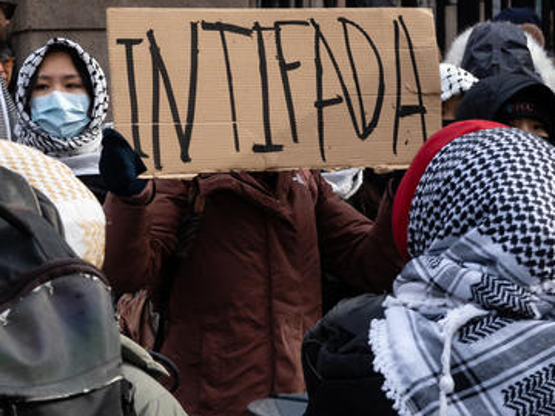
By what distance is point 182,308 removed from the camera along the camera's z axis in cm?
382

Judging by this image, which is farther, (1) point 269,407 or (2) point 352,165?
(2) point 352,165

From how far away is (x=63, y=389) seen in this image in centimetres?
165

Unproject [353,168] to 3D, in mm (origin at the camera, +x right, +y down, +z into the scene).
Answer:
(242, -125, 4304)

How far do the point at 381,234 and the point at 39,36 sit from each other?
123 inches

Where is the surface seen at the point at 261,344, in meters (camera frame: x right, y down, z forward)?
(-0.04, 0.38, 3.76)

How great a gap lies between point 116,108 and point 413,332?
170 cm

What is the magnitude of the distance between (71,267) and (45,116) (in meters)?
2.78

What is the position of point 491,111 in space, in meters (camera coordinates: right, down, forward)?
(0.67, -0.30, 4.27)

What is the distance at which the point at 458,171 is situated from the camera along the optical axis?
2405 mm

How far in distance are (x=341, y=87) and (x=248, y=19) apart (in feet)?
1.14

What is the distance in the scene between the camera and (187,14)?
3.87m

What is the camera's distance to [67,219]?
2.24m

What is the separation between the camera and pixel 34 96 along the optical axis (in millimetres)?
4496

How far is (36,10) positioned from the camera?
645 centimetres

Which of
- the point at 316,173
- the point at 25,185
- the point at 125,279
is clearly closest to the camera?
the point at 25,185

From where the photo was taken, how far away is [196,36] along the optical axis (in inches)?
153

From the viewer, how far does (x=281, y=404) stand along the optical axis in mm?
2999

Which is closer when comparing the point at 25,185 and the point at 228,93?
the point at 25,185

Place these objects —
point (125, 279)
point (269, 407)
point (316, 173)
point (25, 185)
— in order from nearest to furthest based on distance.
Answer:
point (25, 185), point (269, 407), point (125, 279), point (316, 173)

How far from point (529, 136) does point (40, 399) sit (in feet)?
3.99

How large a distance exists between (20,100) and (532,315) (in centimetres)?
267
